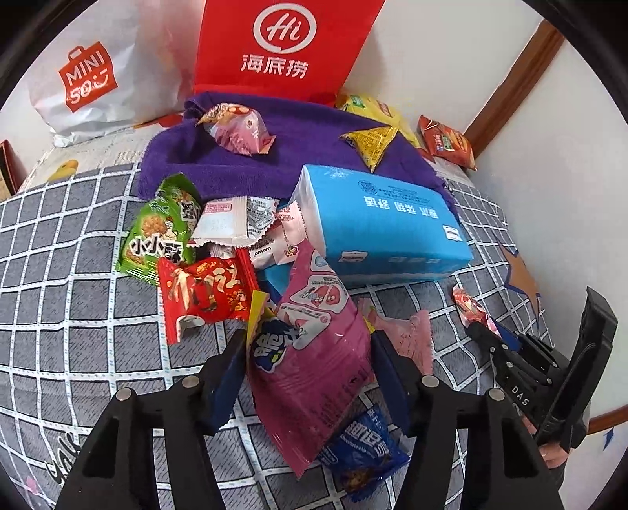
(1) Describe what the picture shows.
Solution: Black gripper jaws reach toward an assortment of packaged items on a grey checked cloth, with a folded towel and shopping bags behind them.
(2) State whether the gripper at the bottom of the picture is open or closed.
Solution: The gripper is open.
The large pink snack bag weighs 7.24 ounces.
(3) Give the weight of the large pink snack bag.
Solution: 7.24 ounces
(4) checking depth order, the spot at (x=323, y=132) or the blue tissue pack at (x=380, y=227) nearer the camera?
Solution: The blue tissue pack at (x=380, y=227).
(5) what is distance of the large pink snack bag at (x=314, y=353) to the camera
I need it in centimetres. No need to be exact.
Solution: Approx. 9 centimetres.
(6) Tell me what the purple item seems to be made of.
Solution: It seems to be made of soft, fluffy fabric.
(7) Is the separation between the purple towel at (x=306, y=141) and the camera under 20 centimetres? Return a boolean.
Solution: False
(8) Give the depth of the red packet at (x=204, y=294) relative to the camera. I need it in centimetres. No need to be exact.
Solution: Approx. 13 centimetres.
